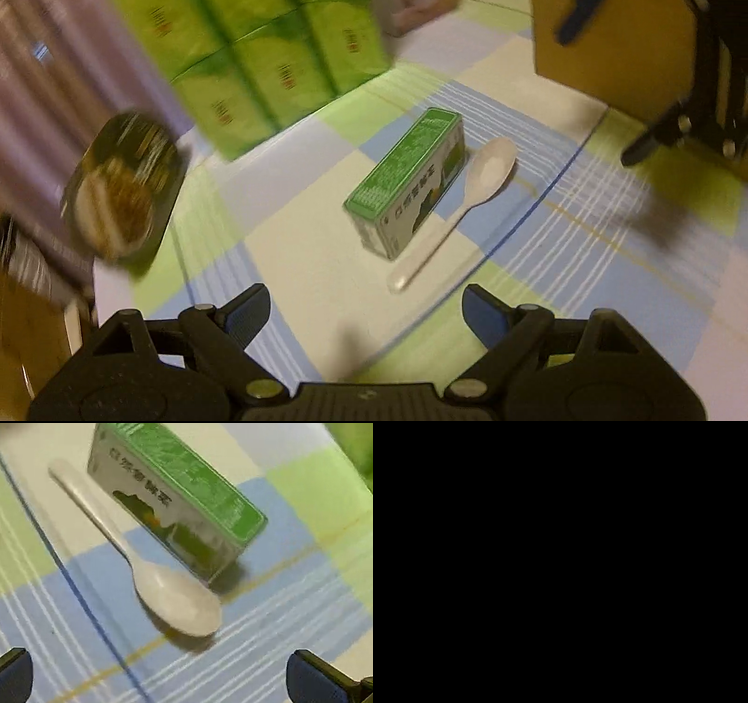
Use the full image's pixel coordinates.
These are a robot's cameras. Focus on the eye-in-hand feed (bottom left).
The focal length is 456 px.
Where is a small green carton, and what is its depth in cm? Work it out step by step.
Location: (173, 486)
Endpoints: (96, 423), (241, 555)
Size in the image = √((241 - 96)² + (555 - 423)²) = 196 px
Actual size ≈ 11.2 cm
Distance from the camera = focal length × actual size / size in the image = 456 × 11.2 / 196 = 26.1 cm
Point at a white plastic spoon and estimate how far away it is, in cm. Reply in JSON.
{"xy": [177, 600], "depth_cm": 25.2}
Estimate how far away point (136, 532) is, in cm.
27.8
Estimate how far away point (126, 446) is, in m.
0.248
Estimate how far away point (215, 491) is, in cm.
23.9
